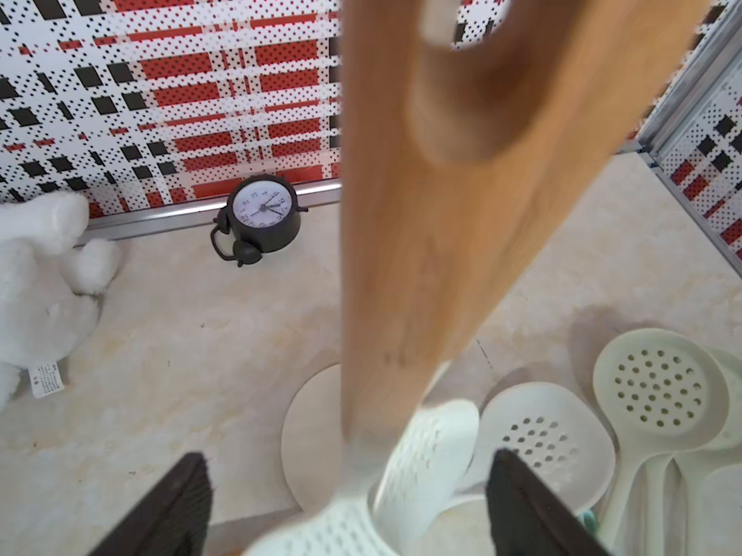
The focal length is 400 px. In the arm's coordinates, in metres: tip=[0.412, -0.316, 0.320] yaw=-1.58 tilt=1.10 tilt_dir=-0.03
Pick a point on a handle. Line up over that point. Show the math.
Handle: at (655, 466)
Spot straight below the gripper: (332, 536)
Error right in the picture ≈ 0.293 m
Error up in the picture ≈ 0.048 m
Picture right, in the arm's axes = (cos(yaw), sin(yaw)) = (cos(-1.58), sin(-1.58)) = (-0.009, -1.000)
Picture up, in the arm's axes = (-sin(yaw), cos(yaw)) = (1.000, -0.009)
Move = error right · picture right + error up · picture up = 0.293 · (-0.009, -1.000) + 0.048 · (1.000, -0.009) = (0.045, -0.293) m
Target = tip + move = (0.412, -0.316) + (0.045, -0.293) = (0.457, -0.609) m
Distance to move = √(0.045² + (-0.293)²) = 0.296 m
Lined up to begin with (within 0.02 m)? 0.296 ≥ 0.02, so no
